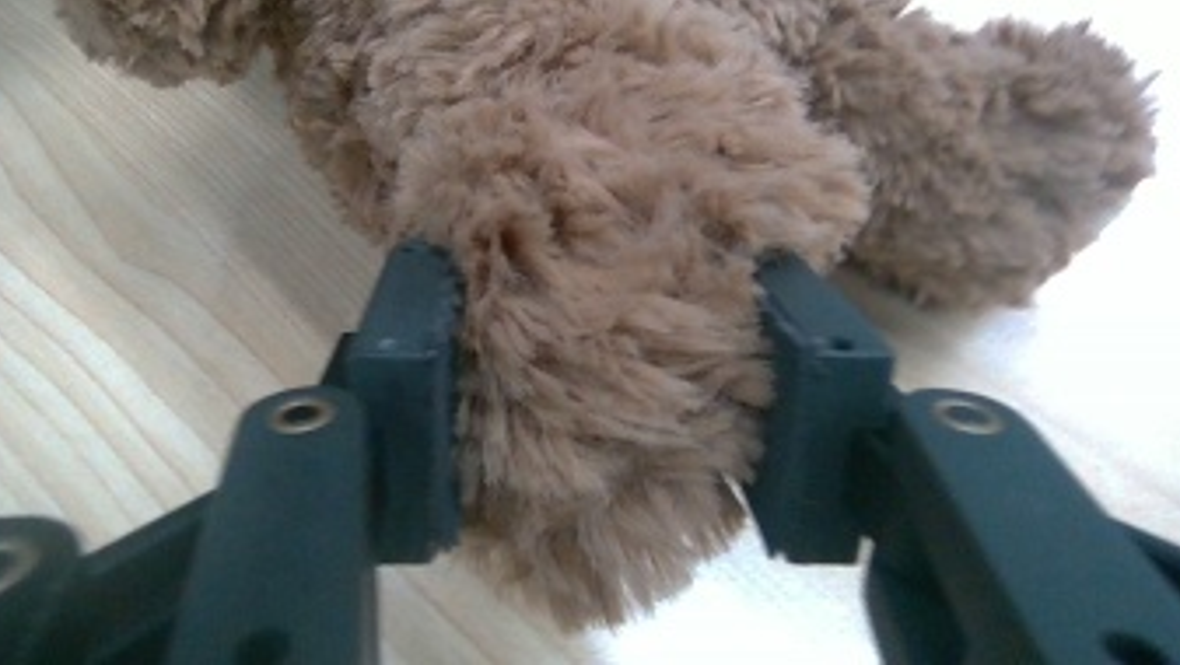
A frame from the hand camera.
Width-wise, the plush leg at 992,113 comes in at 6.0 cm.
